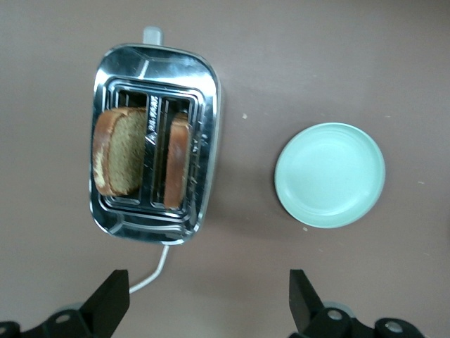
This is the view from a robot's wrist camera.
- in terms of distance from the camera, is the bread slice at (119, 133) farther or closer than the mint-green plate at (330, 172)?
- Closer
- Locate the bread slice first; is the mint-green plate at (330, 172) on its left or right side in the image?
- Right
